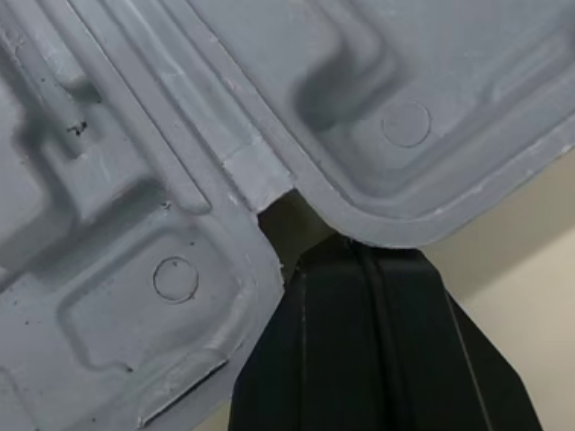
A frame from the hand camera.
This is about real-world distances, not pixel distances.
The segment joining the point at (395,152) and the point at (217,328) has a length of 4.0 centimetres.
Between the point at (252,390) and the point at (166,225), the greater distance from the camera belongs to the point at (166,225).
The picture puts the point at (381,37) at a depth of 10.1 centimetres.
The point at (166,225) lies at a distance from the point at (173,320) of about 1.6 centimetres.
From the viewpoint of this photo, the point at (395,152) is 9.8 centimetres away.
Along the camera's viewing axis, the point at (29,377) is 10.6 centimetres out.
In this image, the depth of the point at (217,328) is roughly 9.3 centimetres.
